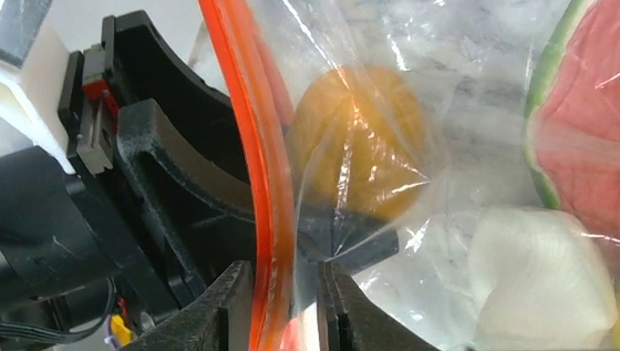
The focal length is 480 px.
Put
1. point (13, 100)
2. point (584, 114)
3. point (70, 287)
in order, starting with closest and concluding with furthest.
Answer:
point (13, 100), point (584, 114), point (70, 287)

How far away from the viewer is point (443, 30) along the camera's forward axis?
8.39 inches

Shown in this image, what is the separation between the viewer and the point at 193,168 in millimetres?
139

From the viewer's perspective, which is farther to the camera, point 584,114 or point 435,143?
point 435,143

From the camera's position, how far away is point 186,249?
0.148 metres

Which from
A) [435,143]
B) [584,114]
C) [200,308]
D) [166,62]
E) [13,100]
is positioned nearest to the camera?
[200,308]

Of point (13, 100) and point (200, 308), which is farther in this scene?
point (13, 100)

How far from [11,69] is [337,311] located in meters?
0.098

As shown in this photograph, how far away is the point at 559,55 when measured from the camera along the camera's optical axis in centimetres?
14.3

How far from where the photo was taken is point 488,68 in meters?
0.202

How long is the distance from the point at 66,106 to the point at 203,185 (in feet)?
0.155

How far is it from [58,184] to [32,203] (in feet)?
0.034

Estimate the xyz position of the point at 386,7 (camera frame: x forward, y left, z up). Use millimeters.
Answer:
(231, -36, 79)

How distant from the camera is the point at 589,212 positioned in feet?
0.538

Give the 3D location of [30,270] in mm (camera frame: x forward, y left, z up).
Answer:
(161, 96, -33)

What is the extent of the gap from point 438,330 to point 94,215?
0.177 meters

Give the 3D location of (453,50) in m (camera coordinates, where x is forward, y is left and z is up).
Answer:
(0.211, -0.062, 0.054)

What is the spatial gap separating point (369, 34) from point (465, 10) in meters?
0.051

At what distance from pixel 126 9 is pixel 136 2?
17mm

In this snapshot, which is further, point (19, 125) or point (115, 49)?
point (115, 49)

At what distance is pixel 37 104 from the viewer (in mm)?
128

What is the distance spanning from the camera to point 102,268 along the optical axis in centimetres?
16.9

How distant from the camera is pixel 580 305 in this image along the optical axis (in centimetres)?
15.7
